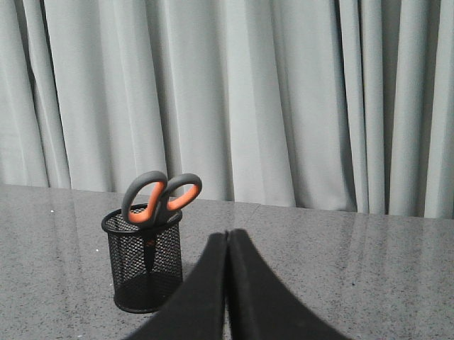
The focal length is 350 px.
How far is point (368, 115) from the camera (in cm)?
61.9
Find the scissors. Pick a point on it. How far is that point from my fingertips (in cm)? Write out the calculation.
Where the fingertips would meet: at (231, 256), depth ≈ 11.7 cm
Scissors: at (159, 209), depth ≈ 34.6 cm
Ahead = object depth - fingertip depth = 34.6 - 11.7 = 22.9 cm
Right of the fingertips ≈ -7.0 cm
Down from the fingertips ≈ 1.5 cm
Distance = √(ahead² + right² + down²) = √(22.9² + (-7.0)² + 1.5²) = 24.0 cm
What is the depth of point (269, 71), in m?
0.65
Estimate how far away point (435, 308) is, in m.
0.37
